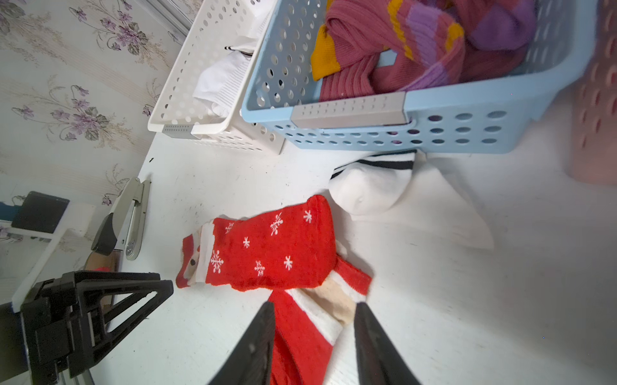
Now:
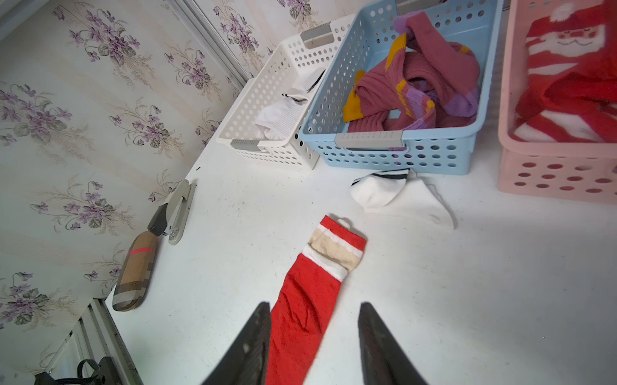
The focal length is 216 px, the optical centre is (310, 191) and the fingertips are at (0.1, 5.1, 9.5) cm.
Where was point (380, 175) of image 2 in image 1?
[372, 163]
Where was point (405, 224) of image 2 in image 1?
[413, 238]
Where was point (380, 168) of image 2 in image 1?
[371, 149]
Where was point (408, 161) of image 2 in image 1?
[414, 138]
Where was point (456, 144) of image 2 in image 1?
[503, 109]
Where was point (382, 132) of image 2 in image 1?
[367, 98]
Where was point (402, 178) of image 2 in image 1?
[406, 168]
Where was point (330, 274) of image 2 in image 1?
[318, 330]
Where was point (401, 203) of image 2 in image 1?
[406, 207]
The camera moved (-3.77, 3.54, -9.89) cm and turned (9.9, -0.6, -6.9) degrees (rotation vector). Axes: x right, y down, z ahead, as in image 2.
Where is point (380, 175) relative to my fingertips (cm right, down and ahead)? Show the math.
In image 1: (372, 163)
Lens distortion: small
Corrected for the turn = (372, 163) rotated by (-9.9, 0.6, 6.9) degrees = (375, 208)
Shift in y = 208 - 175 = 33 px
Pixels from centre = 208 - 191 = 17 px
Depth = (focal length * move down - pixels from centre * move ahead) / shift = (216 * 3.54 - 17 * (-9.89)) / 33 = (764.64 - (-168.13)) / 33 = 932.77 / 33 = 28.3 cm
Right of the camera ≈ 9.2 cm
Down from the camera ≈ -1.9 cm
From the fingertips = (right, down, depth) - fingertips = (9.2, -1.9, 28.3) - (0.1, 5.1, 9.5) = (9.1, -7.0, 18.8) cm
Would the fingertips close on that exact spot? no
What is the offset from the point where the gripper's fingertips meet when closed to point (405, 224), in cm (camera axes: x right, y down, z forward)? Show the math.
In image 1: (413, 238)
Lens distortion: small
Corrected for the turn = (413, 238) rotated by (-9.9, 0.6, 6.9) degrees = (413, 293)
Shift in y = 293 - 224 = 69 px
Pixels from centre = 293 - 191 = 102 px
Depth = (focal length * move down - pixels from centre * move ahead) / shift = (216 * 3.54 - 102 * (-9.89)) / 69 = (764.64 - (-1008.78)) / 69 = 1773.42 / 69 = 25.7 cm
Right of the camera ≈ 11.3 cm
Down from the camera ≈ 3.7 cm
From the fingertips = (right, down, depth) - fingertips = (11.3, 3.7, 25.7) - (0.1, 5.1, 9.5) = (11.2, -1.4, 16.2) cm
Would the fingertips close on that exact spot? no
